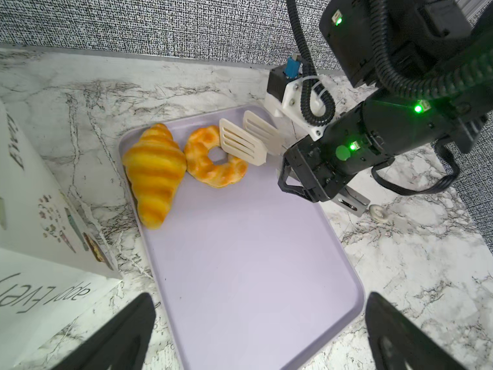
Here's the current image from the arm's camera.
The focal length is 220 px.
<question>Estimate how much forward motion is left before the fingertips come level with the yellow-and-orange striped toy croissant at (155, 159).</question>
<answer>20.8 centimetres.</answer>
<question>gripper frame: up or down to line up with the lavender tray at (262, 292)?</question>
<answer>Down.</answer>
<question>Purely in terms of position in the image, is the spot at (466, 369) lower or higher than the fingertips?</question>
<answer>Lower.</answer>
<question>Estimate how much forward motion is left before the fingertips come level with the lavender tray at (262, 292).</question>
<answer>14.4 centimetres.</answer>
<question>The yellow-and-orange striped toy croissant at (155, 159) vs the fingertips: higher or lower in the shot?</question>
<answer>Higher.</answer>
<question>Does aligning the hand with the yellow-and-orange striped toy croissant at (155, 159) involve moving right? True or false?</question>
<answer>False.</answer>
